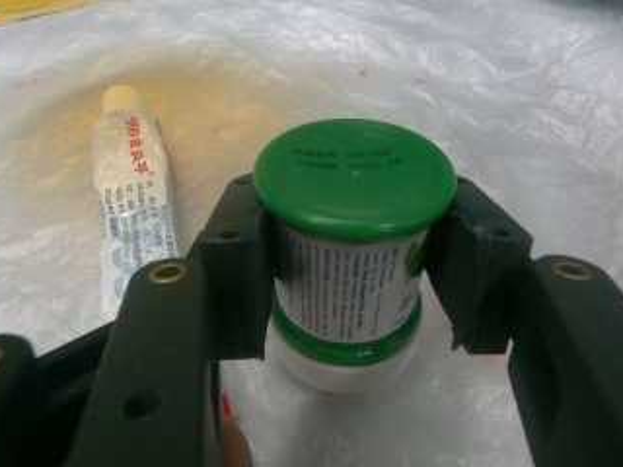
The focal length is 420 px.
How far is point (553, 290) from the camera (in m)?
0.066
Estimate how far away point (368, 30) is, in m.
0.215
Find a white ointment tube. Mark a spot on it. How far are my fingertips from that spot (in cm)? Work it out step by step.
Where the fingertips would meet: at (344, 215), depth ≈ 10.8 cm
White ointment tube: at (131, 199), depth ≈ 12.4 cm
Forward = object depth - fingertip depth = 12.4 - 10.8 = 1.6 cm
Right of the fingertips ≈ -6.2 cm
Down from the fingertips ≈ -0.6 cm
Straight-line distance = sqrt(forward^2 + right^2 + down^2) = sqrt(1.6^2 + (-6.2)^2 + (-0.6)^2) = 6.4 cm
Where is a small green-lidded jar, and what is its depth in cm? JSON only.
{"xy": [353, 244], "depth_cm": 7.8}
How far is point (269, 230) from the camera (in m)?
0.088
